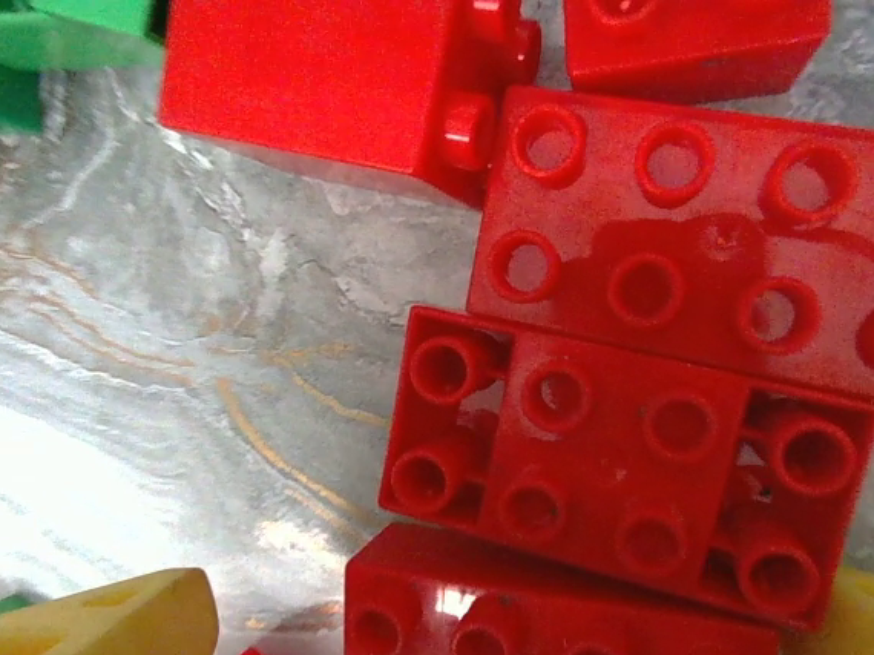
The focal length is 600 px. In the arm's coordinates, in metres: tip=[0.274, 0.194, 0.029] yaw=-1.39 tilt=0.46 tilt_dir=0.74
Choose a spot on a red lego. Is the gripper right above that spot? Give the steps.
Red lego: pixel (476, 637)
Going straight down, the gripper lands at: (496, 595)
Offset right in the image ≈ -0.002 m
Offset up in the image ≈ -0.004 m
Image right, in the arm's axes = (cos(yaw), sin(yaw)) = (cos(-1.39), sin(-1.39)) = (0.180, -0.984)
Image up, in the arm's axes = (-sin(yaw), cos(yaw)) = (0.984, 0.180)
Move = offset right × image right + offset up × image up = -0.002 × (0.180, -0.984) + (-0.004) × (0.984, 0.180) = (-0.004, 0.001) m
Goal = tip + move = (0.274, 0.194) + (-0.004, 0.001) = (0.270, 0.195) m
Length of the move = √((-0.004)² + 0.001²) = 0.004 m
Lined up (within 0.02 m)? 0.004 < 0.02, so yes
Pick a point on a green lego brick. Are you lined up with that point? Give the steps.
Green lego brick: pixel (22, 92)
Going straight down, the gripper lands at: (496, 595)
Offset right in the image ≈ -0.095 m
Offset up in the image ≈ 0.091 m
Image right, in the arm's axes = (cos(yaw), sin(yaw)) = (cos(-1.39), sin(-1.39)) = (0.180, -0.984)
Image up, in the arm's axes = (-sin(yaw), cos(yaw)) = (0.984, 0.180)
Move = offset right × image right + offset up × image up = -0.095 × (0.180, -0.984) + 0.091 × (0.984, 0.180) = (0.072, 0.110) m
Goal = tip + move = (0.274, 0.194) + (0.072, 0.110) = (0.346, 0.304) m
Length of the move = √(0.072² + 0.110²) = 0.131 m
Lined up (within 0.02 m)? 0.131 ≥ 0.02, so no
